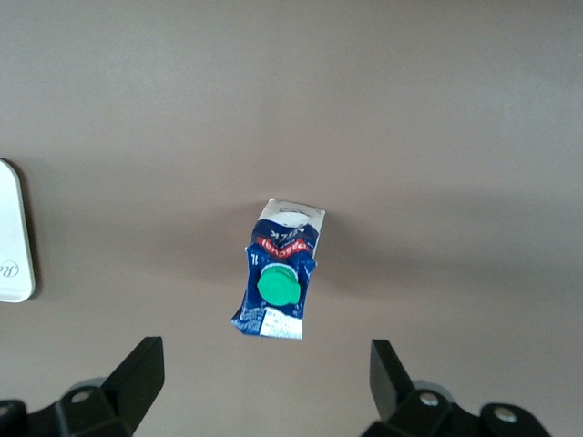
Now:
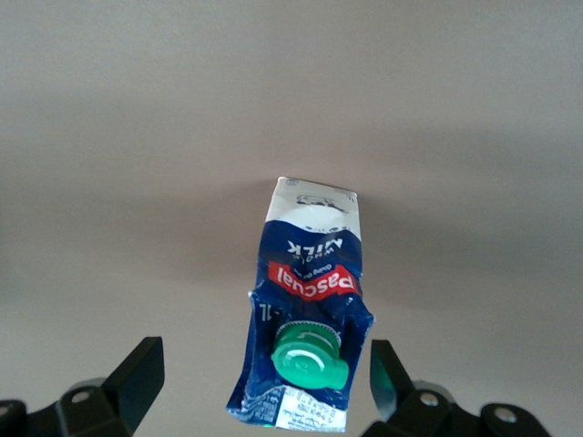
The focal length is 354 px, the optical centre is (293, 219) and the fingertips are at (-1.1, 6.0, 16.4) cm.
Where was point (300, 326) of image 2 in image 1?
[274, 267]
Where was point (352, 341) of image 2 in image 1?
[304, 277]
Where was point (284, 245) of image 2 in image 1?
[268, 232]
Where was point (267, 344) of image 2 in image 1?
[255, 279]
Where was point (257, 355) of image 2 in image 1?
[249, 286]
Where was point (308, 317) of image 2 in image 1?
[278, 262]
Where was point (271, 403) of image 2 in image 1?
[257, 320]
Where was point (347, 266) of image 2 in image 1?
[304, 240]
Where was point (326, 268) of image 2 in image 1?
[292, 241]
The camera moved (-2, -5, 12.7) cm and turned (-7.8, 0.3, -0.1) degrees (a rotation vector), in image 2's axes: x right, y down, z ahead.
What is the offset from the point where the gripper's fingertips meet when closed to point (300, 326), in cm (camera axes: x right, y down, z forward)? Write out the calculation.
Match in image 1: (274, 267)
Lens distortion: small
Without the rotation = (274, 267) rotated by (7.8, -0.3, 0.1) degrees = (272, 218)
Parallax in y = 218 − 326 = -108 px
Pixels from centre = 218 − 219 = -1 px
Depth = (focal length × move down − pixels from centre × move ahead) / parallax = (354 × (-5) − (-1) × 12.7) / (-108) = (-1770 − (-12.7)) / (-108) = -1757.3 / (-108) = 16.3 cm
Right of the camera = (x − centre x) × depth / focal length = (300 − 293) × 16.3 / 354 = 0.3 cm
Down from the camera = (y − centre y) × depth / focal length = (326 − 219) × 16.3 / 354 = 4.9 cm
Offset = (right, down, depth) − fingertips = (0.3, 4.9, 16.3) − (-1.1, 6.0, 16.4) = (1.4, -1.1, -0.1) cm
Would the fingertips close on that exact spot? maybe
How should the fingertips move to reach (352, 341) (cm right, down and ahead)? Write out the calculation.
Match in image 1: (304, 277)
Lens distortion: small
Without the rotation = (304, 277) rotated by (7.8, -0.3, 0.1) degrees = (302, 228)
Parallax in y = 228 − 341 = -113 px
Pixels from centre = 228 − 219 = 9 px
Depth = (focal length × move down − pixels from centre × move ahead) / parallax = (354 × (-5) − 9 × 12.7) / (-113) = (-1770 − 114.3) / (-113) = -1884.3 / (-113) = 16.7 cm
Right of the camera = (x − centre x) × depth / focal length = (352 − 293) × 16.7 / 354 = 2.8 cm
Down from the camera = (y − centre y) × depth / focal length = (341 − 219) × 16.7 / 354 = 5.8 cm
Offset = (right, down, depth) − fingertips = (2.8, 5.8, 16.7) − (-1.1, 6.0, 16.4) = (3.9, -0.2, 0.3) cm
Would the fingertips close on that exact spot? maybe
